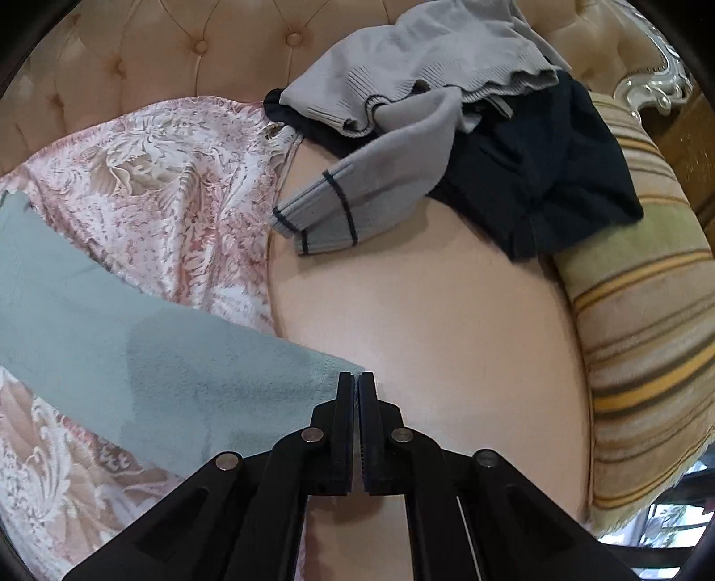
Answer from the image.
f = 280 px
Which is the more distant of the bed at pixel (424, 322) and the spot at (226, 376)?
Answer:
the bed at pixel (424, 322)
Find the depth of the grey knit garment at pixel (402, 80). (Unit: cm) Write numbers in words.
Answer:
sixteen centimetres
Compare the depth of the spot at (157, 450) and the spot at (456, 343). Which is farther?
Answer:
the spot at (456, 343)
Looking at this photo, what's the depth of the spot at (243, 83) (cm)? Write numbers in words.
Answer:
twenty-six centimetres
Where along the depth axis is the spot at (128, 250), counting from the camera (cm)? Write numbers in words.
Answer:
fourteen centimetres
